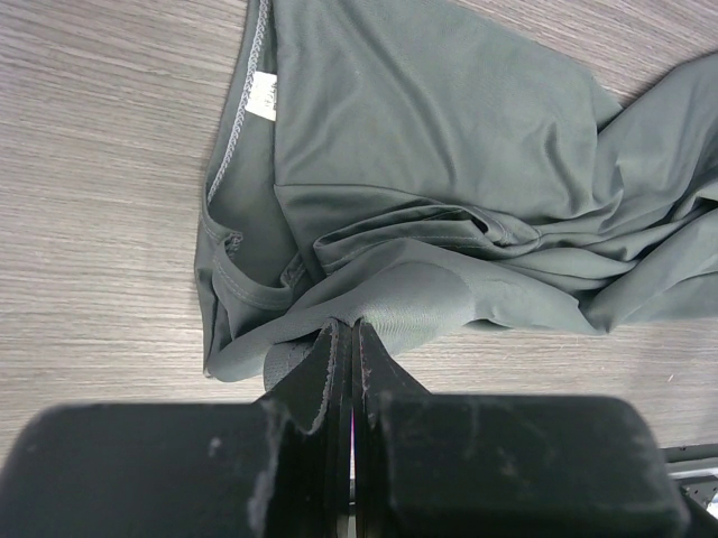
- estimated depth of the point at 545,224: 32.1 cm.
- straight-line distance the point at 632,377 to the point at 312,372: 45.7 cm.
- the point at 312,372 or the point at 126,385 farther away: The point at 126,385.
- the point at 632,377 camera depth: 44.1 cm.
- depth of the point at 272,139: 24.0 cm.
- the point at 162,390 depth estimate: 27.2 cm.
